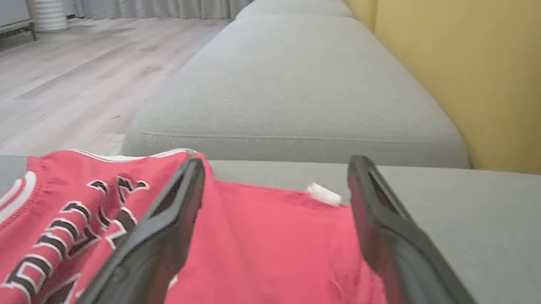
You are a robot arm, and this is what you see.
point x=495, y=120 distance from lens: 20.6 in.
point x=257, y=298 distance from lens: 8.8 in.
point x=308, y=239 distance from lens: 10.7 in.
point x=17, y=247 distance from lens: 10.0 in.
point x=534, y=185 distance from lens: 15.0 in.
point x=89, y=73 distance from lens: 76.1 in.
